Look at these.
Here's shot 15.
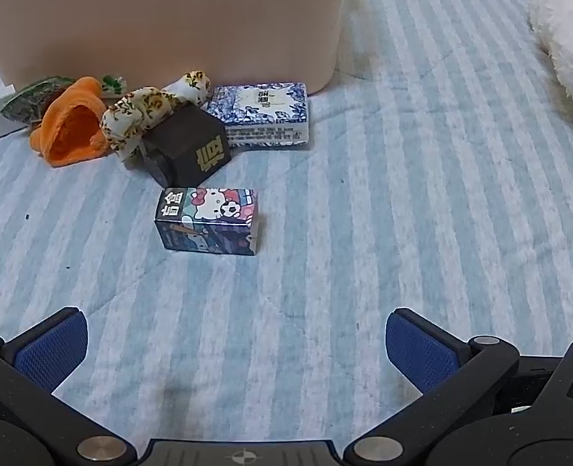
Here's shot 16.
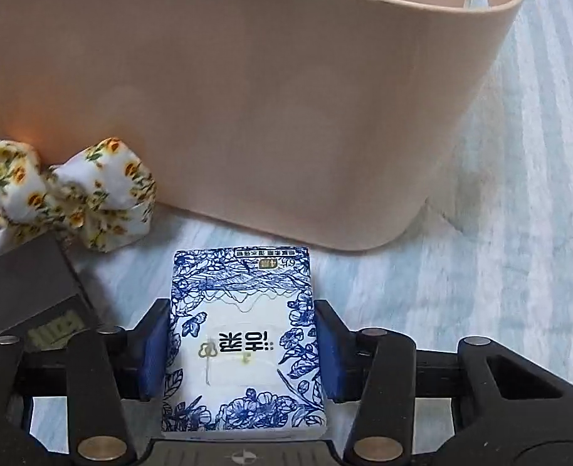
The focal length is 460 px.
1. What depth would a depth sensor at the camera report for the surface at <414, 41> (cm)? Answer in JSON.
{"value_cm": 9.7}
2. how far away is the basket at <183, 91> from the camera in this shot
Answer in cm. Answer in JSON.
{"value_cm": 12.7}
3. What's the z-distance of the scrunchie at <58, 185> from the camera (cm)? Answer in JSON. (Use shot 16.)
{"value_cm": 14.4}
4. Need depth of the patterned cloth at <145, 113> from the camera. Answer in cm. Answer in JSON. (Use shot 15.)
{"value_cm": 25.0}
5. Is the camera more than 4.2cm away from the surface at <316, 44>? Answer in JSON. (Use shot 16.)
{"value": true}
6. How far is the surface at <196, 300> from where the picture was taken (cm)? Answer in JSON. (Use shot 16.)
{"value_cm": 12.7}
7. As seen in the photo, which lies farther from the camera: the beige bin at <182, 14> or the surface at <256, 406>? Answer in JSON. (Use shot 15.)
{"value": "beige bin at <182, 14>"}
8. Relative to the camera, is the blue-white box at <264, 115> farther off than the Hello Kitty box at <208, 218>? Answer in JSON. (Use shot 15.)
{"value": true}
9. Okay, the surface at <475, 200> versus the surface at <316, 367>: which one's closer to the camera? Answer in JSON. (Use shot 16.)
{"value": "surface at <316, 367>"}
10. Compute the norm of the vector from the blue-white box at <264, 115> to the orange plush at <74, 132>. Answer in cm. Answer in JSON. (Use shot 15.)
{"value_cm": 12.7}
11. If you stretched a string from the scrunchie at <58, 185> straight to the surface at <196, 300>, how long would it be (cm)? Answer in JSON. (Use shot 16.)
{"value_cm": 6.4}
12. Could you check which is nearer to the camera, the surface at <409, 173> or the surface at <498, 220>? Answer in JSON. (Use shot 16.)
{"value": "surface at <409, 173>"}
